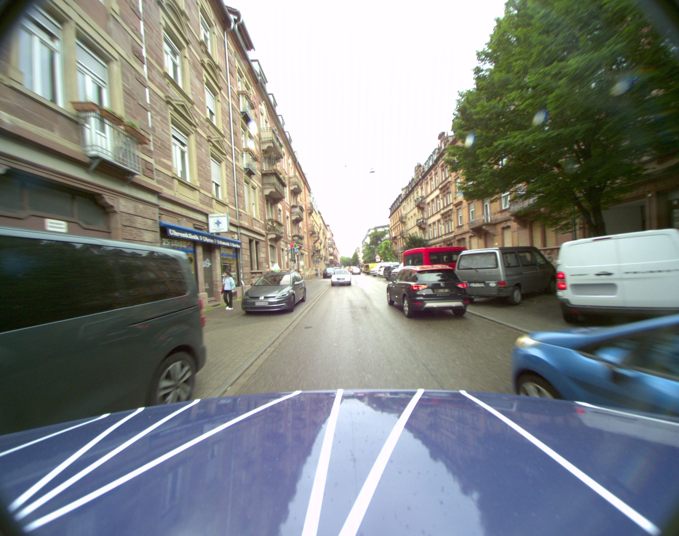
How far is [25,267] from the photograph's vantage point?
1.53m

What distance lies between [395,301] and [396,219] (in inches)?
2329

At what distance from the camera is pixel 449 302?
6.29 metres

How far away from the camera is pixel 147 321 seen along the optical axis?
7.65ft

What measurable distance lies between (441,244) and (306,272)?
20.2m

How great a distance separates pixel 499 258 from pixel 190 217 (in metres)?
11.1

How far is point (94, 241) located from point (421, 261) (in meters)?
13.1

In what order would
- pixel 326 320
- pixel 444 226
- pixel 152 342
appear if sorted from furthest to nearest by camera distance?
pixel 444 226 > pixel 326 320 > pixel 152 342

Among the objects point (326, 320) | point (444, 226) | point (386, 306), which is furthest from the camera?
point (444, 226)

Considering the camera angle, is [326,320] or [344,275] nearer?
[326,320]

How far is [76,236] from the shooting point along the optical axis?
5.36 meters

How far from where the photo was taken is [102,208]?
19.0 feet

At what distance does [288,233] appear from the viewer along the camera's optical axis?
85.7ft

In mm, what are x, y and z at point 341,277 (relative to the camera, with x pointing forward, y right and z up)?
(20584, 104, -584)

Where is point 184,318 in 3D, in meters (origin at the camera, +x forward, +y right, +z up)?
(2.84, -1.86, -0.57)

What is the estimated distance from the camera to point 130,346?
207 cm

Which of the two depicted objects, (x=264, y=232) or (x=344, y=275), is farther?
(x=344, y=275)

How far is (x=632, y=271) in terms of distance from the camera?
14.3 ft

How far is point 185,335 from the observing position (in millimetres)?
2748

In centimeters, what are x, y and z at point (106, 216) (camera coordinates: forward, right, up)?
(594, -584, 136)

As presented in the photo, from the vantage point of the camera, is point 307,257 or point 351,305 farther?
point 307,257

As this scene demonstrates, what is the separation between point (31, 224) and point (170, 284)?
14.7ft

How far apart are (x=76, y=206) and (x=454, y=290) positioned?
31.8 feet
